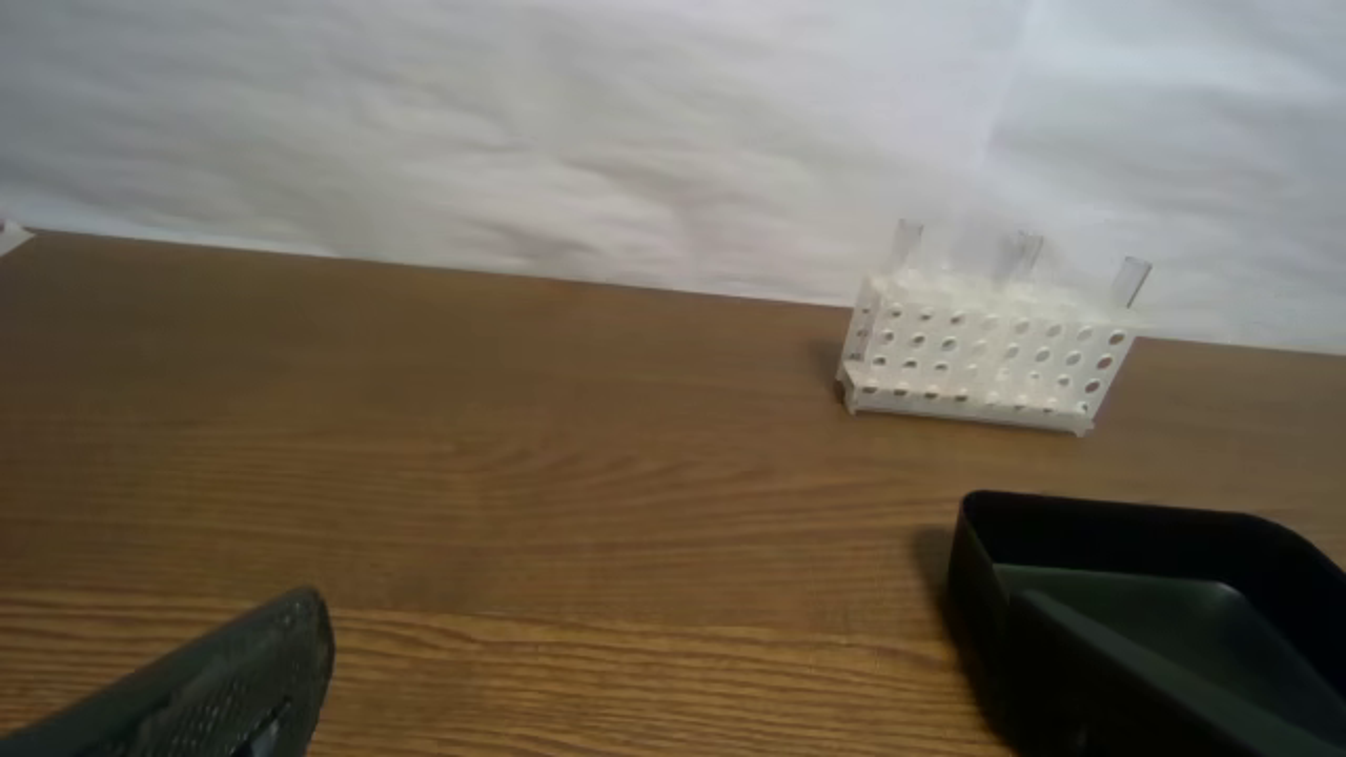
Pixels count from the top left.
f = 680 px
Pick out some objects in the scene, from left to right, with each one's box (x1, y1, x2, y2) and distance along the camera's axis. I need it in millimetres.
- white test tube rack: [837, 223, 1150, 435], 456 mm
- black plastic tray: [949, 492, 1346, 757], 326 mm

